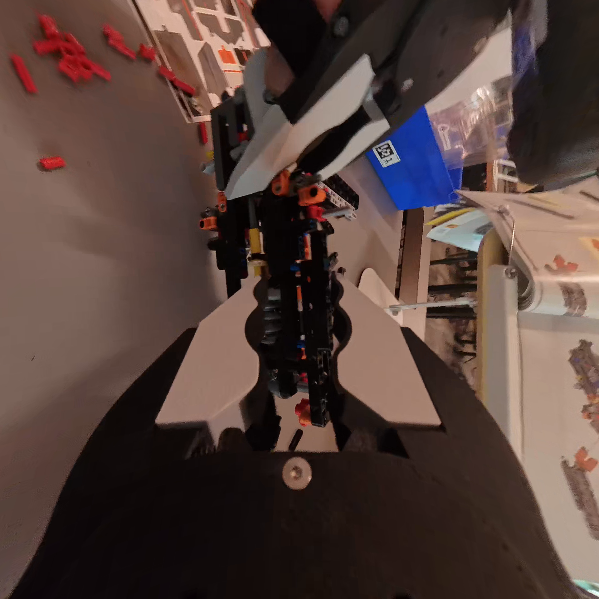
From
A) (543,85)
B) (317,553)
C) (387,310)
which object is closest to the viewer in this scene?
(317,553)

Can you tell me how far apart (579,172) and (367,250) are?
31.3cm

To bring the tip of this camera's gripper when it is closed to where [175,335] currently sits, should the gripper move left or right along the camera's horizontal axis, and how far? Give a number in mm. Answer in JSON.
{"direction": "left", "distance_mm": 95}

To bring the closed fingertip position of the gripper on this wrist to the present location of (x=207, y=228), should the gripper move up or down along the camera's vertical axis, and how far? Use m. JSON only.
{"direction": "up", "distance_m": 0.038}

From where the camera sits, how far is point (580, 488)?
0.239m

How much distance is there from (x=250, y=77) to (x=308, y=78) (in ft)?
0.160

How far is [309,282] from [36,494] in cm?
19.0

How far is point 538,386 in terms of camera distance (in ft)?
0.826

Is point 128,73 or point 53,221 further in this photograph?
point 128,73

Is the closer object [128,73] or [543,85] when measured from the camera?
[543,85]

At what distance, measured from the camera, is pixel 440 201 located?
440mm

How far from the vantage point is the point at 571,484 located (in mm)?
240

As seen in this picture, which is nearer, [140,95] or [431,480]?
[431,480]

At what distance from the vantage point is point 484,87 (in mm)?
285

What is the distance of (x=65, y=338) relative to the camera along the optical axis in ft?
0.485

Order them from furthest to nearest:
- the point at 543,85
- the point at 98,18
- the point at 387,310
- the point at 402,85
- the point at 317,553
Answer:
the point at 387,310 > the point at 98,18 > the point at 402,85 > the point at 543,85 > the point at 317,553

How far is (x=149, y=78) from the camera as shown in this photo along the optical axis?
0.183 meters

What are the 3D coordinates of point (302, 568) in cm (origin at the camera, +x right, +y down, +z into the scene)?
(0.1, 4.1, 3.9)

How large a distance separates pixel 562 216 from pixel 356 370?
1.301ft

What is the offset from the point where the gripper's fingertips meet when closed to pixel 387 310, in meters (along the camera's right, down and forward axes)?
(0.150, 0.034, 0.276)

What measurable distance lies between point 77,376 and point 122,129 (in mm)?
164

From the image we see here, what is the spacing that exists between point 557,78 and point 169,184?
21.7 centimetres

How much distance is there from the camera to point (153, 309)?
18.2cm

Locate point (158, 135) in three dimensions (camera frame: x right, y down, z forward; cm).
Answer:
(-10.5, -12.2, 18.7)

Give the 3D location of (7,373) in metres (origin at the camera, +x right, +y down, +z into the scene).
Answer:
(-0.152, 0.038, 0.131)

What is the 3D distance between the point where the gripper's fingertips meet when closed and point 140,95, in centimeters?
17.5

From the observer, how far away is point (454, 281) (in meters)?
3.516
